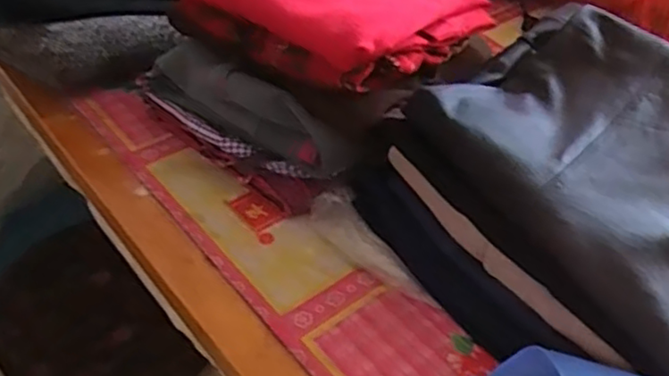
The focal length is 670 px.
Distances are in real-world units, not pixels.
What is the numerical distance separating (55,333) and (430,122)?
2.792ft

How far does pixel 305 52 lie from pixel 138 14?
0.960 feet

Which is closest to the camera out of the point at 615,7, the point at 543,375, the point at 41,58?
the point at 543,375

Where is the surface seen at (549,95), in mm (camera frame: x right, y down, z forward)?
(176, -76, 531)

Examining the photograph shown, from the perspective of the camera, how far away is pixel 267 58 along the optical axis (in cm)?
59.6

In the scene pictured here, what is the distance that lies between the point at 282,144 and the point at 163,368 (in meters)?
0.65

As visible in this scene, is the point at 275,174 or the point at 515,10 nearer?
the point at 275,174

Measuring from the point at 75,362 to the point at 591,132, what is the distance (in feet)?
3.04

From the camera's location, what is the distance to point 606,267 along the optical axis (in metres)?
0.44

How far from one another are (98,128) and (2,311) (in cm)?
57.9

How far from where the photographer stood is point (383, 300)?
0.56 metres

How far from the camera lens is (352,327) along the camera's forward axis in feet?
1.78

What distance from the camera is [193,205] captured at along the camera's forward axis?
63.2 cm

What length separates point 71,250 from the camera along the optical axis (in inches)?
46.98

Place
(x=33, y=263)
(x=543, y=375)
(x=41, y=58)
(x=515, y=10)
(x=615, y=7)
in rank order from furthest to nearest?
(x=33, y=263) > (x=515, y=10) > (x=615, y=7) > (x=41, y=58) > (x=543, y=375)

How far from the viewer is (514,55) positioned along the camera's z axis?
1.898 ft

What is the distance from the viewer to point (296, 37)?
0.55 meters

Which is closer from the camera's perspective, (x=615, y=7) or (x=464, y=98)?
(x=464, y=98)

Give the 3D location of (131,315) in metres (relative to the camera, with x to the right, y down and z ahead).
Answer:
(-0.332, 0.210, 1.151)

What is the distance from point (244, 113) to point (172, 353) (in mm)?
638

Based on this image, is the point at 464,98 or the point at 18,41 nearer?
the point at 464,98

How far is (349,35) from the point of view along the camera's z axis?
1.717 feet

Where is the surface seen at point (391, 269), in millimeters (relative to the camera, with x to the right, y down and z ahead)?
(50, 71, 583)
